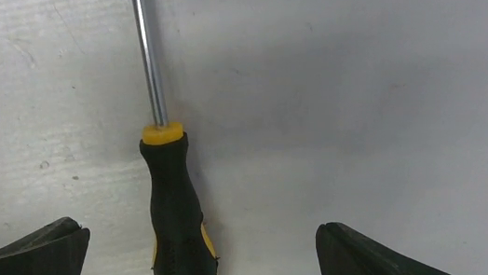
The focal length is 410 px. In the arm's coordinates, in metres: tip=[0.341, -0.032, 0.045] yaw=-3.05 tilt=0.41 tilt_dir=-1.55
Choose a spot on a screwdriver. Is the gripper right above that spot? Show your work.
Screwdriver: at (183, 257)
Spot straight below the gripper: (197, 189)
Gap right in the image ≈ -0.007 m
Gap up in the image ≈ -0.028 m
Image right, in the arm's axes = (cos(yaw), sin(yaw)) = (cos(-3.05), sin(-3.05)) = (-0.996, -0.091)
Image up, in the arm's axes = (-sin(yaw), cos(yaw)) = (0.091, -0.996)
Move = gap right × image right + gap up × image up = -0.007 × (-0.996, -0.091) + (-0.028) × (0.091, -0.996) = (0.004, 0.029) m
Goal = tip + move = (0.341, -0.032) + (0.004, 0.029) = (0.345, -0.003) m
Distance to move = √(0.004² + 0.029²) = 0.029 m
Lined up (within 0.02 m)? 0.029 ≥ 0.02, so no
